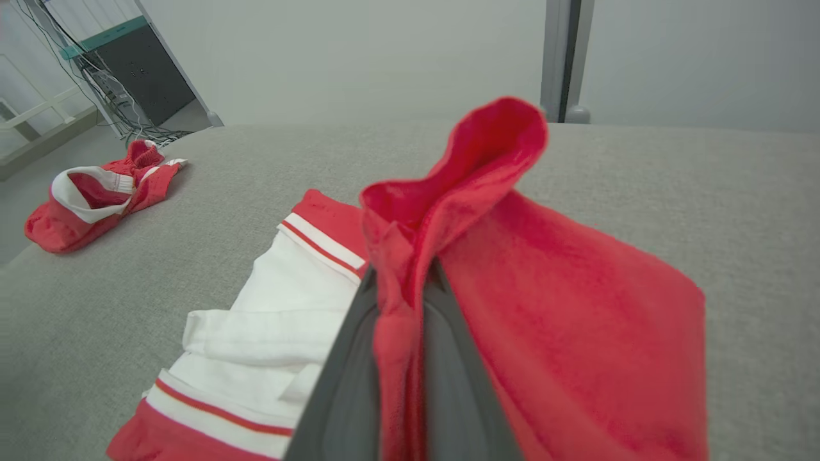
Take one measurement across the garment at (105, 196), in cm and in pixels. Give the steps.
Real size ≈ 6.5 cm
Endpoints: (87, 166), (119, 220)
Size in pixels = sqrt((119 - 87)^2 + (220 - 166)^2) = 63 px
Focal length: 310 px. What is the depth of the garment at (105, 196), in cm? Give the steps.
Distance = focal length * real size / size in pixels = 310 * 6.5 / 63 = 32.0 cm
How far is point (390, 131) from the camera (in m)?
0.37
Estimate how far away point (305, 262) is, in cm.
20.9
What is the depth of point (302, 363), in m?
0.16
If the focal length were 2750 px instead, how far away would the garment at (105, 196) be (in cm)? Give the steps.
Distance = focal length * real size / size in pixels = 2750 * 6.5 / 63 = 283.7 cm
